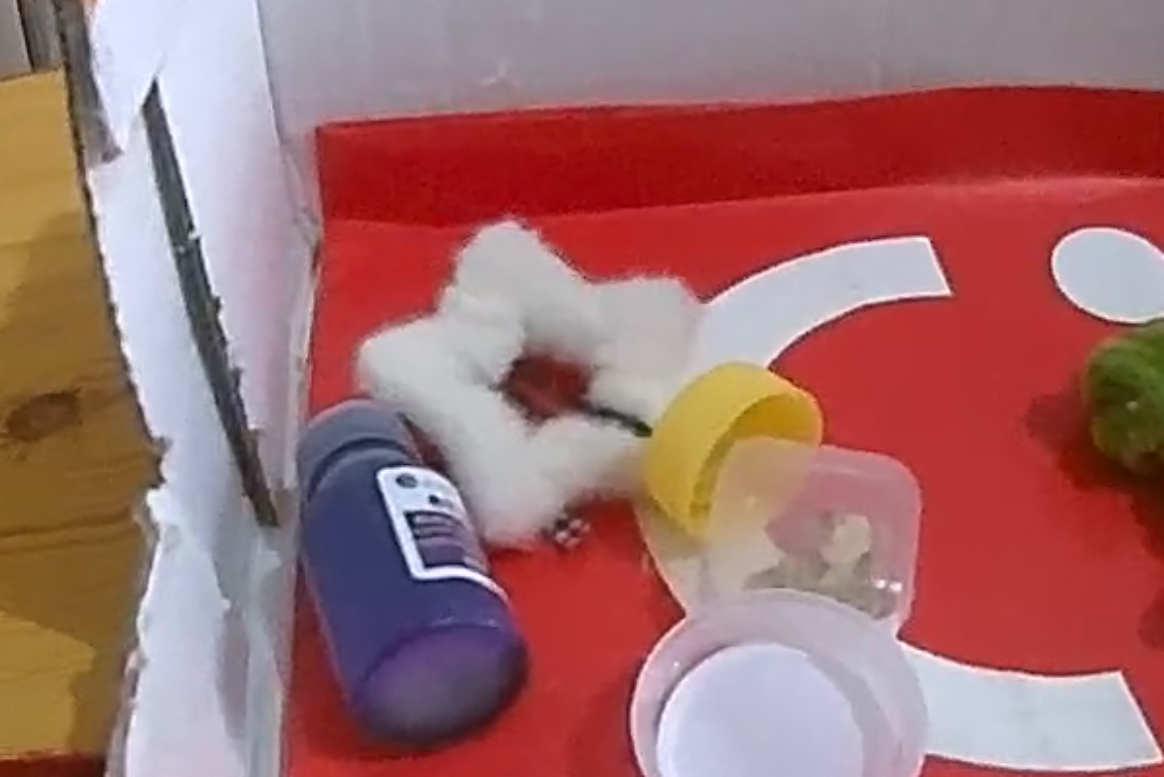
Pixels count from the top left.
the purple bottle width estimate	1.0 inches
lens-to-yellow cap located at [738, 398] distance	7.5 inches
